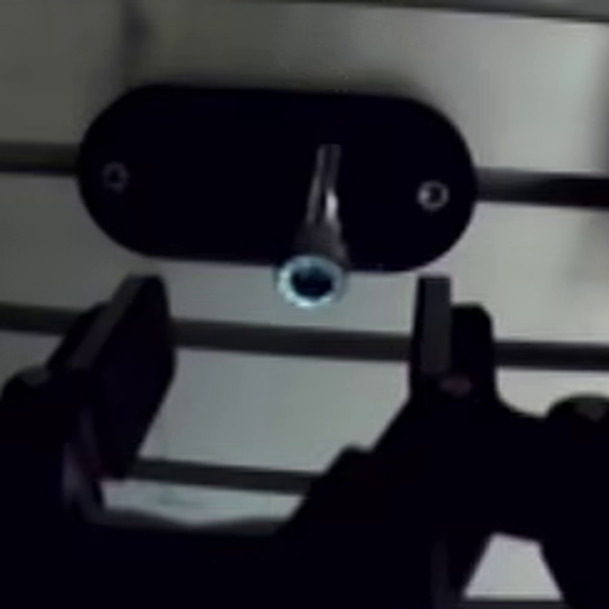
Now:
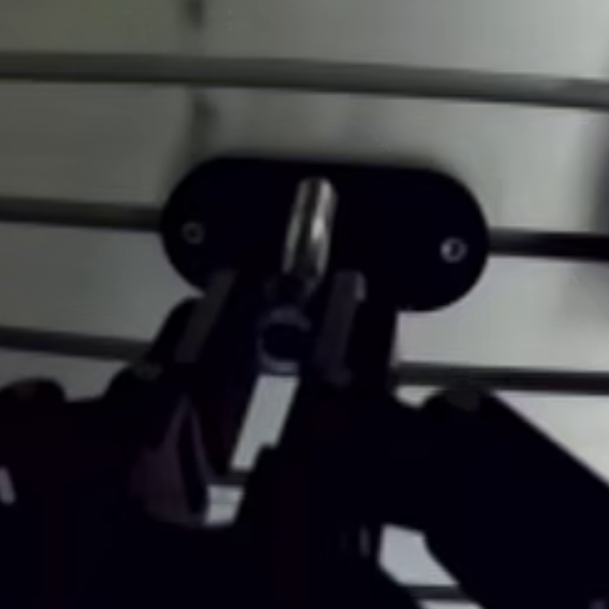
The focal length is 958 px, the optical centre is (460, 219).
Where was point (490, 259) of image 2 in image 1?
[479, 207]
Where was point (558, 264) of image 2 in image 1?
[563, 214]
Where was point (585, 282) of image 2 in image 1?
[597, 235]
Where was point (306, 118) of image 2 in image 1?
[261, 33]
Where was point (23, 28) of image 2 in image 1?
out of view
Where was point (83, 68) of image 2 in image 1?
out of view
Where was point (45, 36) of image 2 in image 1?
out of view
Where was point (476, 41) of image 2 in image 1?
out of view
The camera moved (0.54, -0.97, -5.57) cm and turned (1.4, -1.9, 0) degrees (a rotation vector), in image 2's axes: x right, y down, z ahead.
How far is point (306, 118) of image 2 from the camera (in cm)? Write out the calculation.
Same point in image 1: (261, 33)
Lens distortion: too large to triangulate
Depth ≈ 29.4 cm
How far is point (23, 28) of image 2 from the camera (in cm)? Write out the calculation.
Same point in image 1: out of view, so can't triangulate
Depth ≈ 28.2 cm
